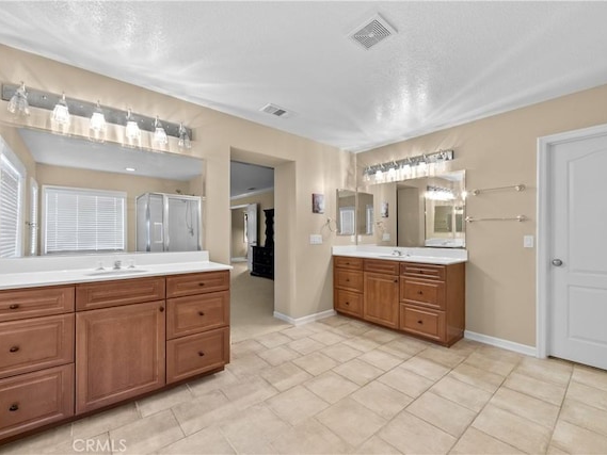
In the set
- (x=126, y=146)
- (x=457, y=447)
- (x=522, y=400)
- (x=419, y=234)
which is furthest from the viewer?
(x=419, y=234)

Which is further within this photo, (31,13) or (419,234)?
(419,234)

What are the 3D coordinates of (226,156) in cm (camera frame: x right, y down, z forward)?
(-80, -75, 304)

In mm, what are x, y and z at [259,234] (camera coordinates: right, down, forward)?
(-1307, 221, 8712)

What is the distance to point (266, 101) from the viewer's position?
112 inches

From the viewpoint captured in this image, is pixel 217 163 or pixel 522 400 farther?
pixel 217 163

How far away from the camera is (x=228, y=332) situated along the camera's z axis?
2.45m

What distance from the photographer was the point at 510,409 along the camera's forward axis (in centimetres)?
195

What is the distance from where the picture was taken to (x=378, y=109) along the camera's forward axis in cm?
299

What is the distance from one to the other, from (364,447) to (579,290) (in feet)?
8.09

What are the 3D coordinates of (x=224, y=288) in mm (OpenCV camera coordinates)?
(-653, 504, 2407)

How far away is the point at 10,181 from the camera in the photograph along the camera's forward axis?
6.62ft

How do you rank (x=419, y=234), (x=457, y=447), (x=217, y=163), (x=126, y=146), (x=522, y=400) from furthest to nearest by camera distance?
(x=419, y=234) > (x=217, y=163) > (x=126, y=146) > (x=522, y=400) > (x=457, y=447)

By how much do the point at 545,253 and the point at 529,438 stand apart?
1.73m

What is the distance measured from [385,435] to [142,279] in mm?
1863

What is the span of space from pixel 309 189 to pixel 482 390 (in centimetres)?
279

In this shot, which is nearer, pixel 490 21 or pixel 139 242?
pixel 490 21

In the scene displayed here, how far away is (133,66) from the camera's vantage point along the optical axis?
7.29 feet

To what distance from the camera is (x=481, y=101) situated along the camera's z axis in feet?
9.15

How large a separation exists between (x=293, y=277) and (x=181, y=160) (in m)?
1.94

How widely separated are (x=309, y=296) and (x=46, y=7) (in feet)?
11.5

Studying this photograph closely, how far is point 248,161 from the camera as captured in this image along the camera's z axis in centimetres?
370

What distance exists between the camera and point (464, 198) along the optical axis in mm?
3270
